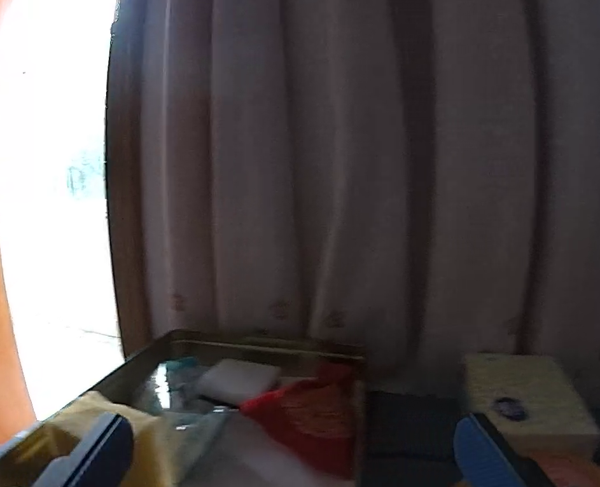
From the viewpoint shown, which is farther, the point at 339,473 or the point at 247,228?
the point at 247,228

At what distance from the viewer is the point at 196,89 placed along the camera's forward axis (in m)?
0.31

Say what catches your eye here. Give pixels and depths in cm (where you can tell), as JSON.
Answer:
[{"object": "red cloth", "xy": [311, 418], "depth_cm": 23.1}, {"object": "white block", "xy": [241, 378], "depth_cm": 29.5}, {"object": "clear packet", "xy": [190, 431]}, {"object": "yellow sponge", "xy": [146, 469], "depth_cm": 17.5}, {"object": "gold metal tin", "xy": [349, 482], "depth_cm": 21.1}]

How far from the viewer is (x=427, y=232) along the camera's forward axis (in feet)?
1.02

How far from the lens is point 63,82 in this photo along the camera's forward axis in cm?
121.7

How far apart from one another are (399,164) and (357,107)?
0.06 m

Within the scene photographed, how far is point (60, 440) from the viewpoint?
16.0 centimetres

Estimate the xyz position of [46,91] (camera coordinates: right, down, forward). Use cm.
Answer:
(-96.6, -63.7, 121.3)

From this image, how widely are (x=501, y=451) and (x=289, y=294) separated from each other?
0.926 feet

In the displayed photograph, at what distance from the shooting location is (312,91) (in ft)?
1.05

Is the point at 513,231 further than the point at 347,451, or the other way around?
the point at 513,231

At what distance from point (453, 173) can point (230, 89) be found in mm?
192

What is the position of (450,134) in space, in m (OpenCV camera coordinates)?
(0.116, -0.089, 0.283)

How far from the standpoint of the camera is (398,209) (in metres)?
0.30

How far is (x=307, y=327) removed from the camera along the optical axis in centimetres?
35.2

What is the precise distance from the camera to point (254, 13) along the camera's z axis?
299 mm

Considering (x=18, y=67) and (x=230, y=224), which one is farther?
(x=18, y=67)

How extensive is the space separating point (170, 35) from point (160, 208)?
7.58 inches
